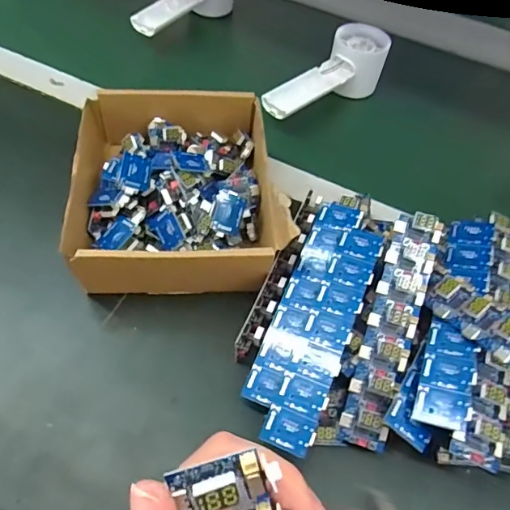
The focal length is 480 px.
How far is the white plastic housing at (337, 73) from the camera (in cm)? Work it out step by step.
Edge pixels: (280, 120), (381, 29)
Real span ≈ 14.1 cm
Apparent span = √((381 - 280)² + (120 - 29)²) = 136 px
Distance = focal length · real span / apparent span = 480 · 14.1 / 136 = 49.8 cm
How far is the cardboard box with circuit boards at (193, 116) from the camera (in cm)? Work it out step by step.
Edge pixels: (60, 233), (299, 233)
Real span ≈ 18.4 cm
Apparent span = 299 - 60 = 239 px
Distance = focal length · real span / apparent span = 480 · 18.4 / 239 = 37.0 cm
